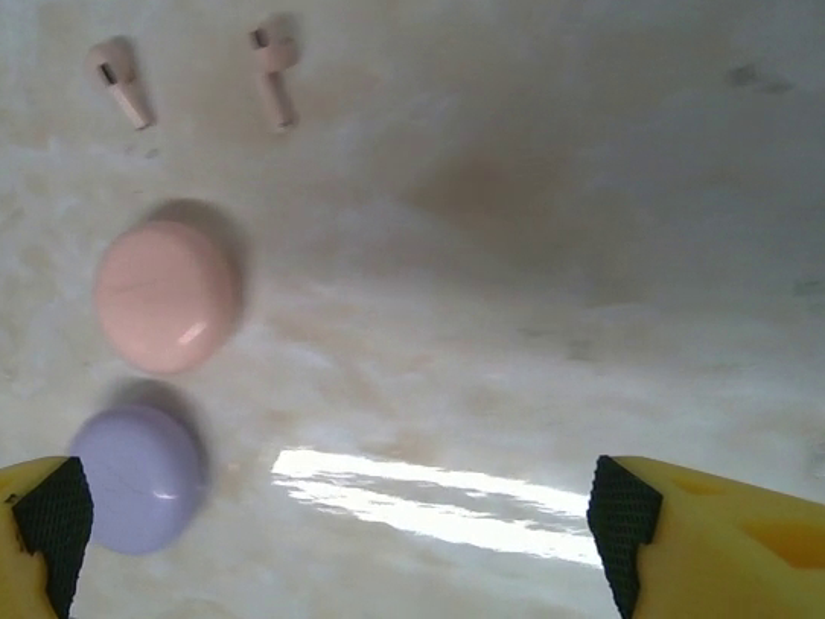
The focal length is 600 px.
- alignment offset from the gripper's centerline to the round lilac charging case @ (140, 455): left 6.4 centimeters and down 6.9 centimeters
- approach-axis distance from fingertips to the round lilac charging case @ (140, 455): 7.8 centimeters
